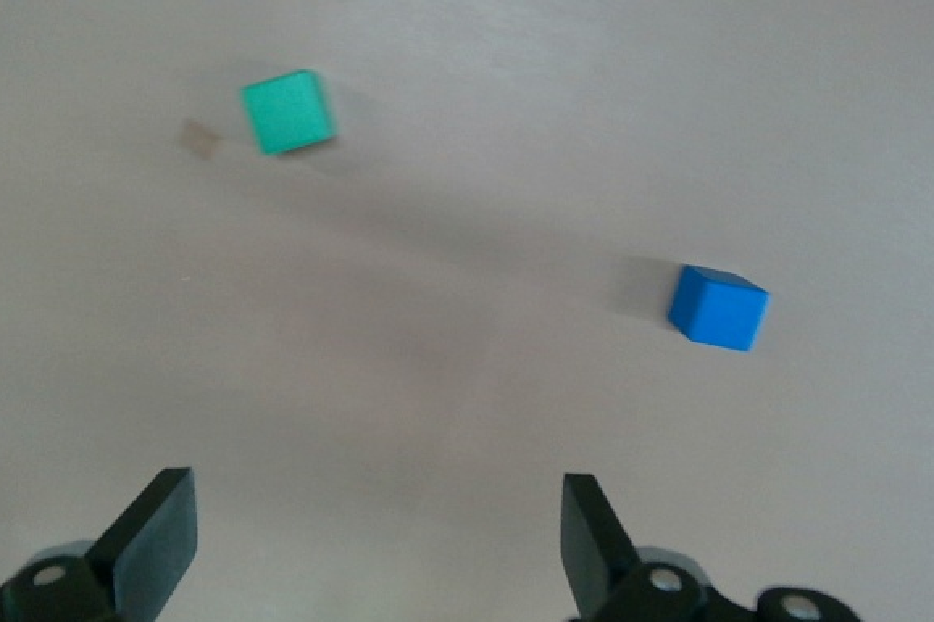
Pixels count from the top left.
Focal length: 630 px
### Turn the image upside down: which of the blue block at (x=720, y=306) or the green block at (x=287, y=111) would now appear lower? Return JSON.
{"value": "the green block"}

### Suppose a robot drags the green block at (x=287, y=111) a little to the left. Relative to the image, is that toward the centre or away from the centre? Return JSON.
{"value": "away from the centre"}

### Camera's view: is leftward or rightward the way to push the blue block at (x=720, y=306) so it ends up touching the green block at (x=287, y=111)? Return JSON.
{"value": "leftward"}

